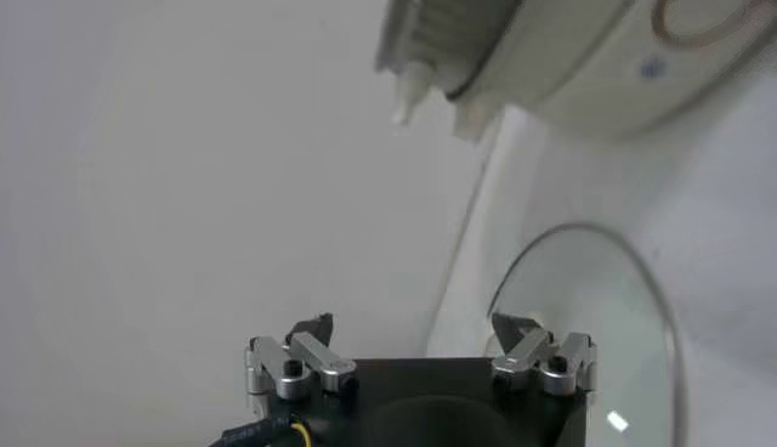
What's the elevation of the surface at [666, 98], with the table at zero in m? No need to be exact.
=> approximately 0.03 metres
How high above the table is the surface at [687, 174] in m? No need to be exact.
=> approximately 0.00 metres
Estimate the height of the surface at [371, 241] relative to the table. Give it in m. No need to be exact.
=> approximately 0.15 metres
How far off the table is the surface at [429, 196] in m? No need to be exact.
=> approximately 0.08 metres
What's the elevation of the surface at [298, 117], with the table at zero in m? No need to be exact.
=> approximately 0.32 metres
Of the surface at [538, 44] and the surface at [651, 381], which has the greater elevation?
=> the surface at [538, 44]
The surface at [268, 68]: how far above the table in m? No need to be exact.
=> approximately 0.38 metres
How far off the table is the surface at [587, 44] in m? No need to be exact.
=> approximately 0.10 metres
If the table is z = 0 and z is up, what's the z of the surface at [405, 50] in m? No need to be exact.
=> approximately 0.20 metres
